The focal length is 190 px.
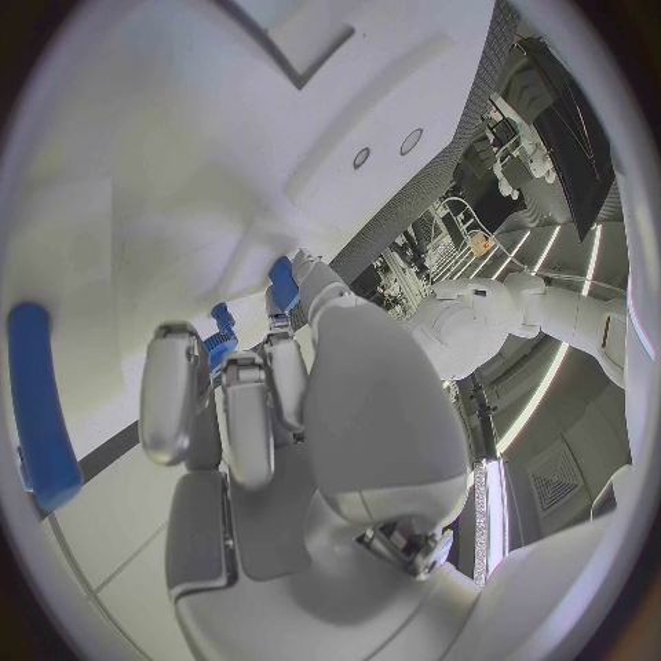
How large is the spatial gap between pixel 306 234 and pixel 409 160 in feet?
0.353

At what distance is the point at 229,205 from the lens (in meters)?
0.068

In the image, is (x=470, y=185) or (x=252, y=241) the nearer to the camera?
(x=252, y=241)

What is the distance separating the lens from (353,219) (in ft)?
0.554

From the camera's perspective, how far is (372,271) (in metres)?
1.882

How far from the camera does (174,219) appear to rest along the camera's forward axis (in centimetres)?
5.1

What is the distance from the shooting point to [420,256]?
26.11 inches

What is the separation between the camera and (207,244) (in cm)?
7.5

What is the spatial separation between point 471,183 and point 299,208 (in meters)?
4.129

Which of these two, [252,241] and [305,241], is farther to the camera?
[305,241]

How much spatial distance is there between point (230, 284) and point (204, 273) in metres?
0.029

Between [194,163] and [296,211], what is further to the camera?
[296,211]

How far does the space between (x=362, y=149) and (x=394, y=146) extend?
0.106 ft

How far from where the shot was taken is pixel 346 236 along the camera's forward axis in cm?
19.7

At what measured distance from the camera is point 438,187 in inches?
13.53

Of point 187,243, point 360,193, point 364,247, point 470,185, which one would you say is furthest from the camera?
point 470,185

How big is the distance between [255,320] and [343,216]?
0.142 m

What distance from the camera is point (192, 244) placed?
67mm

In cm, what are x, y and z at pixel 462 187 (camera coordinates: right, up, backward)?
(274.2, 228.4, -269.0)

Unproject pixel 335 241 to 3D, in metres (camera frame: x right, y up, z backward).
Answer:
(0.012, 0.074, -0.185)

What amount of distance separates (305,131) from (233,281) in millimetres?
88

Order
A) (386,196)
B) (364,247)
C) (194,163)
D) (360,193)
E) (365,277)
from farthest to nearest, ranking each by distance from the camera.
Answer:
(365,277), (364,247), (386,196), (360,193), (194,163)

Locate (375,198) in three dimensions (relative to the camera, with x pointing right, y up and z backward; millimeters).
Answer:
(50, 103, -160)
